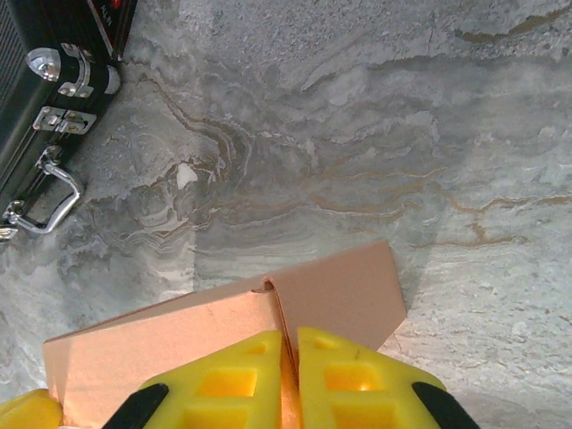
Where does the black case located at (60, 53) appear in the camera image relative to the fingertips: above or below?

The black case located at (60, 53) appears above the fingertips in the camera image.

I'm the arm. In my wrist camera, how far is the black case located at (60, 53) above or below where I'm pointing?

In the gripper's frame, the black case sits relative to its pointing line, up or down, at 71 mm up.

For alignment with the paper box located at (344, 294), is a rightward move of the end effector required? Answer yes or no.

Yes

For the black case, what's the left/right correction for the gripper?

The arm's lateral step to align the jaws with the black case is 159 mm left.

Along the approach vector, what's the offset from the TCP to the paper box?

The paper box lies ahead of the gripper tips, along the gripper axis, by 37 mm.

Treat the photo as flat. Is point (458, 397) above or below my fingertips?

In the photo, point (458, 397) is below the fingertips.

